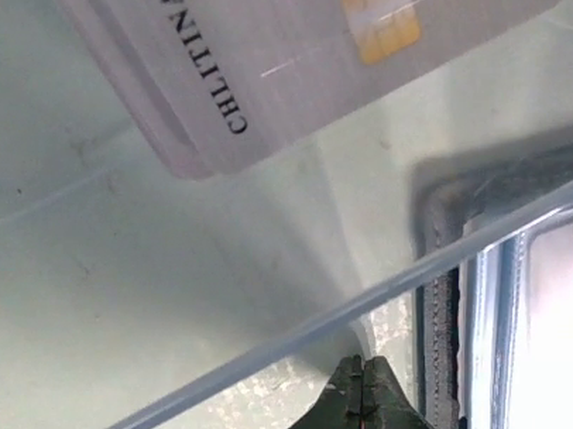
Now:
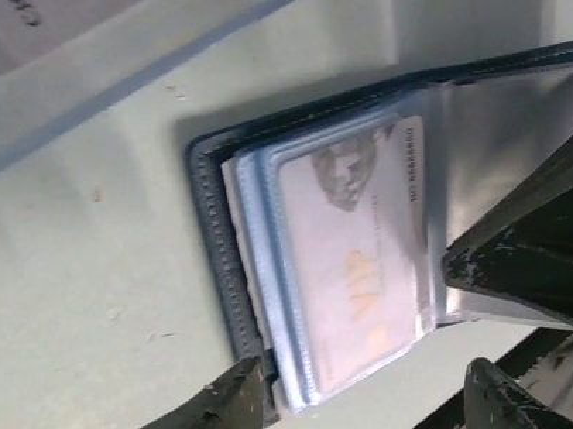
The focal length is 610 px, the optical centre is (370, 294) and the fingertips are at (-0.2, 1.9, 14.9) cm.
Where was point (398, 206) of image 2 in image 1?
out of view
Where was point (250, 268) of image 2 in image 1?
[465, 336]
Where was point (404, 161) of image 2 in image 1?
out of view
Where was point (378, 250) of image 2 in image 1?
out of view
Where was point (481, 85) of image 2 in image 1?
out of view
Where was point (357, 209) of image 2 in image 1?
out of view
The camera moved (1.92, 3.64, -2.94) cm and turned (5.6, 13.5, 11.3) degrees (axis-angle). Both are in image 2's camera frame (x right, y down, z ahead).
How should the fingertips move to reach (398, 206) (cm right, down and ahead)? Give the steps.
Match in image 1: out of view, so can't triangulate
Estimated depth ≈ 20.2 cm
Right of the camera = (x - centre x) * depth / focal length = (398 - 370) * 20.2 / 610 = 0.9 cm
Down from the camera = (y - centre y) * depth / focal length = (206 - 294) * 20.2 / 610 = -2.9 cm
Offset = (right, down, depth) - fingertips = (0.9, -2.9, 20.2) - (-0.2, 1.9, 14.9) = (1.1, -4.8, 5.3) cm
Is that point where the fingertips would close? no
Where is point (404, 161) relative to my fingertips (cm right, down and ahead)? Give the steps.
Match in image 1: out of view, so can't triangulate
Estimated depth ≈ 19.7 cm
Right of the camera = (x - centre x) * depth / focal length = (404 - 370) * 19.7 / 610 = 1.1 cm
Down from the camera = (y - centre y) * depth / focal length = (161 - 294) * 19.7 / 610 = -4.3 cm
Offset = (right, down, depth) - fingertips = (1.1, -4.3, 19.7) - (-0.2, 1.9, 14.9) = (1.3, -6.2, 4.8) cm
Is that point where the fingertips would close? no
